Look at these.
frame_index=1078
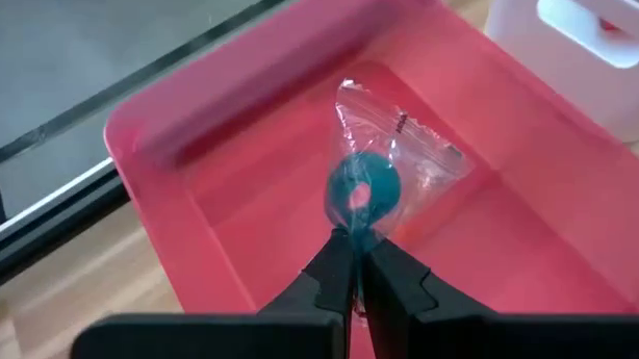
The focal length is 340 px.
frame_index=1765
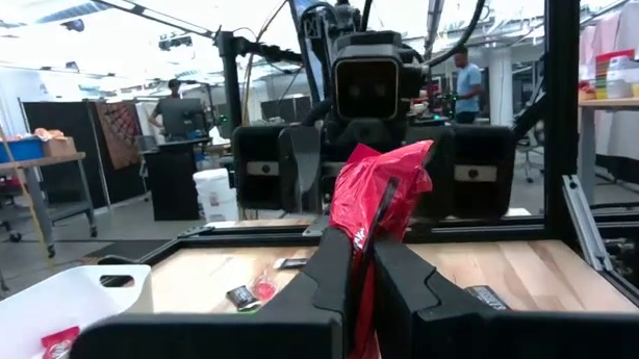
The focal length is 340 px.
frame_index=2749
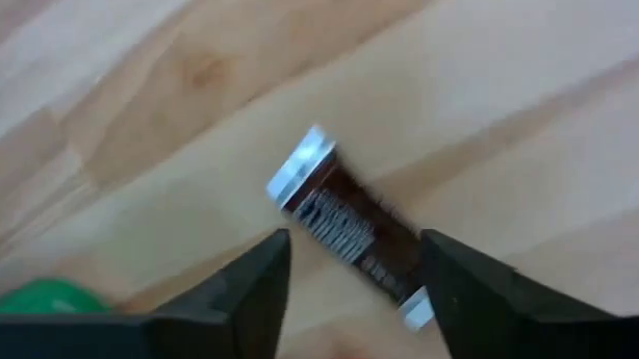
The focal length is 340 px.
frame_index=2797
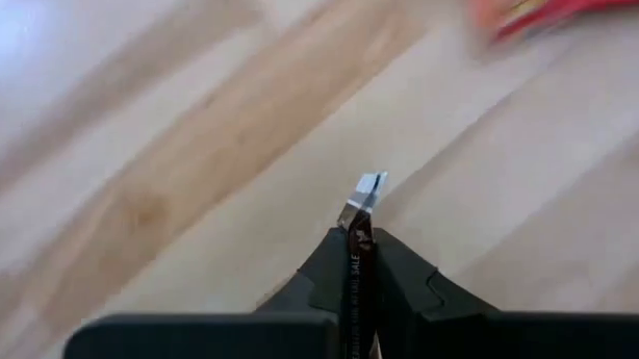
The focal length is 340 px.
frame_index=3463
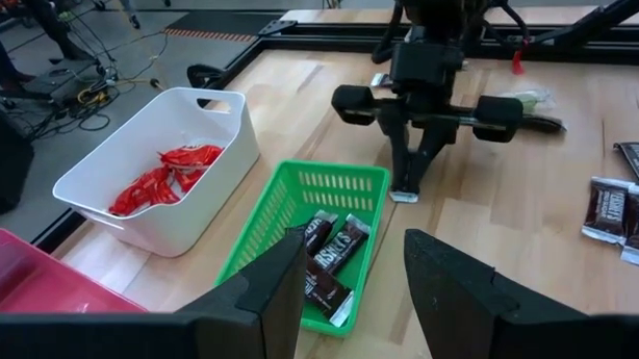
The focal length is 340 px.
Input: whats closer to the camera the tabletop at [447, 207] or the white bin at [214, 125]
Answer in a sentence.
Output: The nearer to the camera, of the tabletop at [447, 207] and the white bin at [214, 125], is the tabletop.
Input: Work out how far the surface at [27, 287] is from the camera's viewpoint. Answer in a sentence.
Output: The distance between the lens and the surface at [27, 287] is 37 cm.
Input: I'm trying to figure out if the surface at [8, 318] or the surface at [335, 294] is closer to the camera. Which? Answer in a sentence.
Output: The nearer to the camera, of the surface at [8, 318] and the surface at [335, 294], is the surface at [8, 318].
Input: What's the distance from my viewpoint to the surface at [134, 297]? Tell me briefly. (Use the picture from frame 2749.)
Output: The depth of the surface at [134, 297] is 16 cm.
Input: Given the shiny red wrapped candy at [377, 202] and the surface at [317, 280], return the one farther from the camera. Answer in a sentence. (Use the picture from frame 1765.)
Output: Between the shiny red wrapped candy at [377, 202] and the surface at [317, 280], the greater distance from the camera belongs to the shiny red wrapped candy at [377, 202].
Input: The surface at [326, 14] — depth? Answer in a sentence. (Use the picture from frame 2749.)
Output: The surface at [326, 14] lies at roughly 11 cm from the camera.
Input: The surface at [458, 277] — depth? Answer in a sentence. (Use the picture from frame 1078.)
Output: In camera coordinates, the surface at [458, 277] has a depth of 19 cm.
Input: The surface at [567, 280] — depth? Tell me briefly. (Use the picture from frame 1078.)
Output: The surface at [567, 280] is at a depth of 18 cm.
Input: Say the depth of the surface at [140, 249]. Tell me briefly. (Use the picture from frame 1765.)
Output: The surface at [140, 249] sits 340 cm from the camera.
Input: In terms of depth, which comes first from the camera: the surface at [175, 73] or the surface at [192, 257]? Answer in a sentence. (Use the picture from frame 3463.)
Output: When the surface at [175, 73] and the surface at [192, 257] are compared by distance to the camera, the closer is the surface at [192, 257].
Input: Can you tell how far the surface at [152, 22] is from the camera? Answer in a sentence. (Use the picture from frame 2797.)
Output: The surface at [152, 22] lies at roughly 16 cm from the camera.
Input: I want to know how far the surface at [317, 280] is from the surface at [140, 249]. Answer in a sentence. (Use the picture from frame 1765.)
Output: From the surface at [317, 280] to the surface at [140, 249] it is 386 cm.
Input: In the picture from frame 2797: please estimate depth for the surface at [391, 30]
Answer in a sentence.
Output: From the lens, the surface at [391, 30] is about 15 cm away.
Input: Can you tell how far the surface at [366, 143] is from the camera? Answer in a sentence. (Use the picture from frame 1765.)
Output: Along the camera's viewing axis, the surface at [366, 143] is 24 cm out.
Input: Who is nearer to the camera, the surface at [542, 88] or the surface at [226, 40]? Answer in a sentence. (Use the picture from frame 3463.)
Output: Weighing the surface at [542, 88] against the surface at [226, 40] for camera distance, the nearer is the surface at [542, 88].
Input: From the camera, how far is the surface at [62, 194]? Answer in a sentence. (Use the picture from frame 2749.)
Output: From the lens, the surface at [62, 194] is about 15 cm away.
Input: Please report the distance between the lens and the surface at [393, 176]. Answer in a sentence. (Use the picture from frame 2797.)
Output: The camera is separated from the surface at [393, 176] by 15 cm.
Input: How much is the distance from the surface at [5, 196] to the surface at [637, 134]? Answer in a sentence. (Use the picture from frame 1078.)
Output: From the surface at [5, 196] to the surface at [637, 134] it is 178 cm.
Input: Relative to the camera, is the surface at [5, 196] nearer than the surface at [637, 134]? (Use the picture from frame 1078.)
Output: No
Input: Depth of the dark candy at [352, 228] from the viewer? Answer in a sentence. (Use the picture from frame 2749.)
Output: The depth at the dark candy at [352, 228] is 13 cm.
